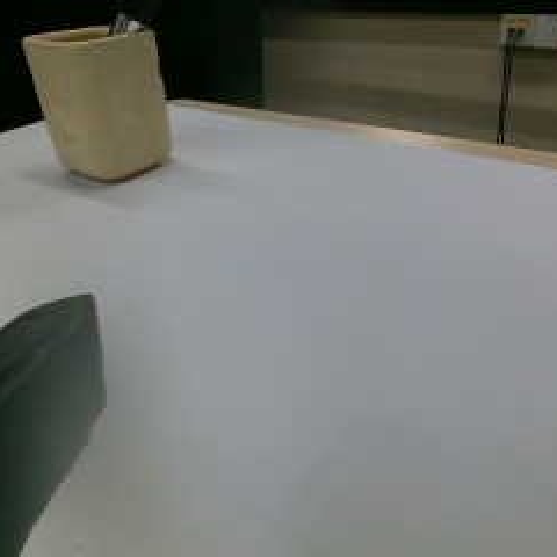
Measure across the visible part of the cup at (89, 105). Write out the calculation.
Actual span ≈ 9.6 cm
Opposite edges: (45, 113), (163, 92)
Span in the image = √((163 − 45)² + (113 − 92)²) = 120 px
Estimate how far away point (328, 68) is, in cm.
164.6
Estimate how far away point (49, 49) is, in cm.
36.5
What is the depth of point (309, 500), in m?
0.168
